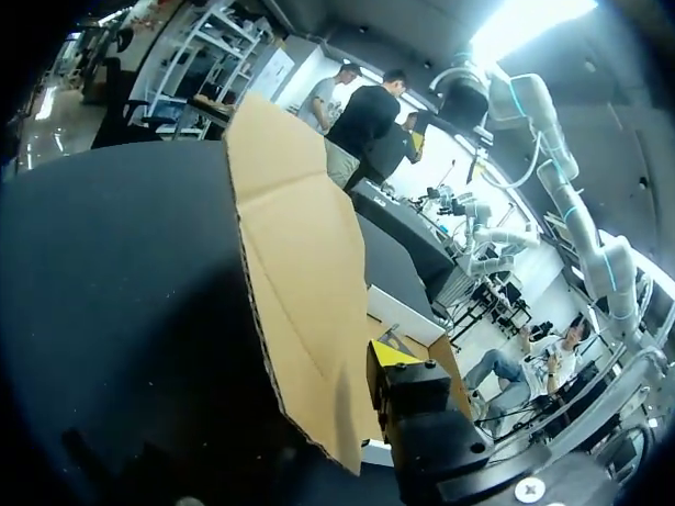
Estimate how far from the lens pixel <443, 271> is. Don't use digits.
one hundred twenty-four centimetres
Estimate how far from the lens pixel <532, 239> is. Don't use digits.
one hundred five centimetres
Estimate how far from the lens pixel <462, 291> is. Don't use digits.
one hundred eighty-two centimetres
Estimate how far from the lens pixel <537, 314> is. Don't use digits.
four hundred fifty-one centimetres
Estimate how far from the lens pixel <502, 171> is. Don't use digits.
three hundred sixty centimetres
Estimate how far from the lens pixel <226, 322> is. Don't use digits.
seventeen centimetres
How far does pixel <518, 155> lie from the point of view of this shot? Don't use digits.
three hundred twenty-four centimetres
